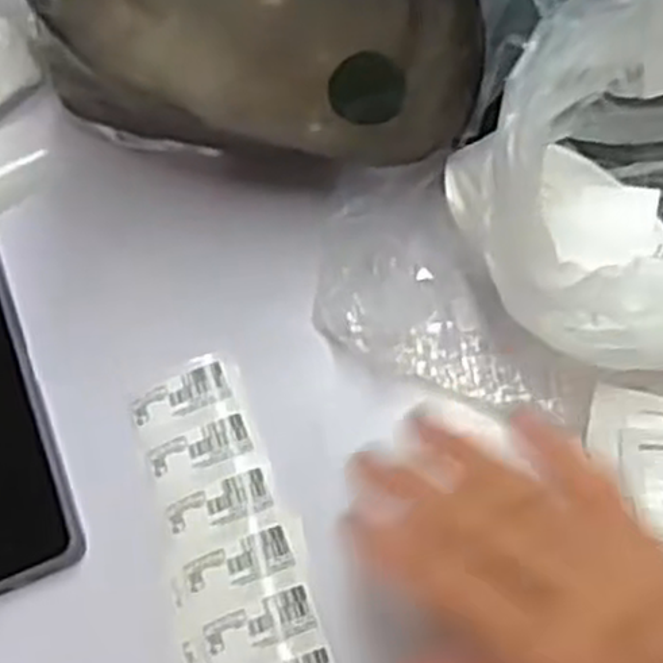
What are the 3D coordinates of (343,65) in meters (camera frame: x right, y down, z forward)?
(0.005, -0.097, 0.370)

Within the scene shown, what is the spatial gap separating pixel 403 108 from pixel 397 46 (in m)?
0.02

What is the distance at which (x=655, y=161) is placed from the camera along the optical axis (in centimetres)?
41.6

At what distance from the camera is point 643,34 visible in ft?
1.12

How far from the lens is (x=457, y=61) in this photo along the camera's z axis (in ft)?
1.25

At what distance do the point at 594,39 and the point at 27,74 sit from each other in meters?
0.28

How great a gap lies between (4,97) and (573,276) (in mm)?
285

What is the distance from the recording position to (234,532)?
1.335ft

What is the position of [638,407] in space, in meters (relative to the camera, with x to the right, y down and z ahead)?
(0.122, 0.030, 0.393)

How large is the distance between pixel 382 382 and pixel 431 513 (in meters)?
0.12

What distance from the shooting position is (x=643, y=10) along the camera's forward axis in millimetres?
331

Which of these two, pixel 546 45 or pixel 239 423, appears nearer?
pixel 546 45

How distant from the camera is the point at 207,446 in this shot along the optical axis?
42.0cm

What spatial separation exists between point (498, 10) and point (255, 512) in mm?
235

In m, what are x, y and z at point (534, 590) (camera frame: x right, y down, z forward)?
(0.059, 0.075, 0.287)

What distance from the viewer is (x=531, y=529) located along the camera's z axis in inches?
11.75

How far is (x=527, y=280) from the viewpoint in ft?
1.17

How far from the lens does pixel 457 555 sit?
0.978 feet

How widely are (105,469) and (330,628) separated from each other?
0.12 m
